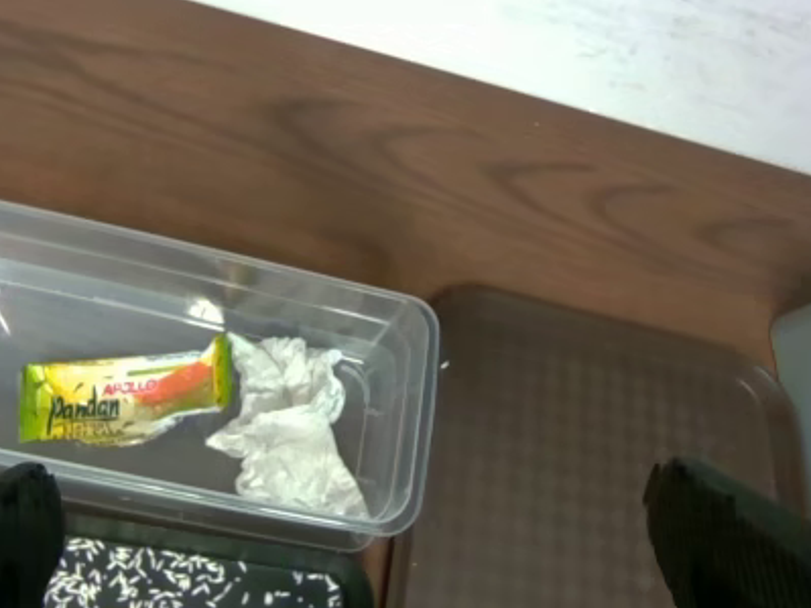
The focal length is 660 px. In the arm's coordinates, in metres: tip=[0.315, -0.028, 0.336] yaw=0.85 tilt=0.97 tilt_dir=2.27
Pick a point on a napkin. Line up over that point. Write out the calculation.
Napkin: pixel (283, 428)
Where the gripper would land: (220, 587)
Gap right in the picture ~ 0.028 m
Gap up in the picture ~ 0.087 m
Picture right, in the arm's axes = (cos(yaw), sin(yaw)) = (cos(0.85), sin(0.85)) = (0.660, 0.751)
Picture up, in the arm's axes = (-sin(yaw), cos(yaw)) = (-0.751, 0.660)
Move = gap right * picture right + gap up * picture up = 0.028 * (0.660, 0.751) + 0.087 * (-0.751, 0.660) = (-0.047, 0.078) m
Goal = tip + move = (0.315, -0.028) + (-0.047, 0.078) = (0.268, 0.050) m
Distance to move = sqrt((-0.047)**2 + 0.078**2) = 0.091 m
Lined up before the move (within 0.02 m)? 0.091 >= 0.02, so no
